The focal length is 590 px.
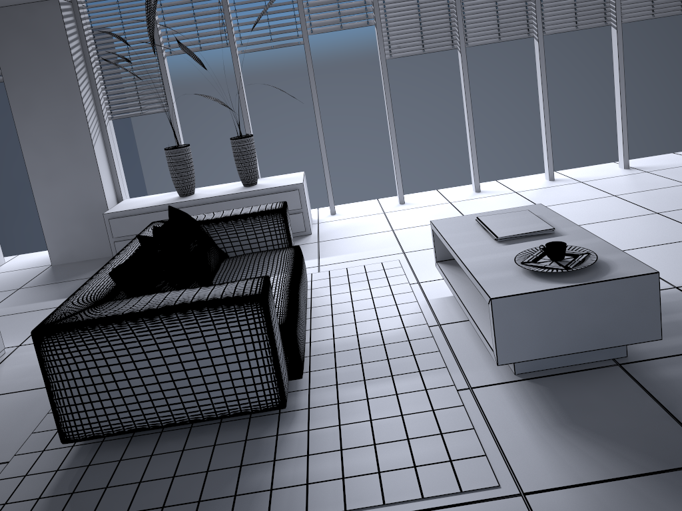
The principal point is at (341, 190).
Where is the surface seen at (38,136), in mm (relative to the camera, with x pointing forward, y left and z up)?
(5007, 2582, 463)

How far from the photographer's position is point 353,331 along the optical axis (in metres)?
3.01

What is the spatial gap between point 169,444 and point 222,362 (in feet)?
1.31

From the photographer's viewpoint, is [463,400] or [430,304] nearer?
[463,400]

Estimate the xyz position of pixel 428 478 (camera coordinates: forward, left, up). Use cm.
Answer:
(188, -28, -92)

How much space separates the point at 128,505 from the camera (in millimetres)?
1964

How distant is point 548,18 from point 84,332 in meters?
4.77

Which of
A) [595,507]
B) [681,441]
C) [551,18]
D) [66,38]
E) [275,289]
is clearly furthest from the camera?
[551,18]

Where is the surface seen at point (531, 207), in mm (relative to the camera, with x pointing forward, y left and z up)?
(3347, -1088, -97)

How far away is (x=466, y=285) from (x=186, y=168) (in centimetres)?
288

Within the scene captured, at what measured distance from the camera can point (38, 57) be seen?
4.88 m

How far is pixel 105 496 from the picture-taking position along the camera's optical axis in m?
2.02

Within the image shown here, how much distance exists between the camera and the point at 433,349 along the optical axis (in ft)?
8.83

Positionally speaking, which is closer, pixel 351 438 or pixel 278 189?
pixel 351 438

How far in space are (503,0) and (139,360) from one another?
4.50m

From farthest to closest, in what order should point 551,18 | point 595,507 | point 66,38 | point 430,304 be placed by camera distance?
point 551,18 → point 66,38 → point 430,304 → point 595,507

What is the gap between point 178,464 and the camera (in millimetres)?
2140

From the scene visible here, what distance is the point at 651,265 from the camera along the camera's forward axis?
3.27 meters

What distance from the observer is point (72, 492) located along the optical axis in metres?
2.08

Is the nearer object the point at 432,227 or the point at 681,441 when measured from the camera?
the point at 681,441

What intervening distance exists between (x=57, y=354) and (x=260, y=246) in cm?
154

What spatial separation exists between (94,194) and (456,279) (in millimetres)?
3453

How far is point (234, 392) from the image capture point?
2245 millimetres
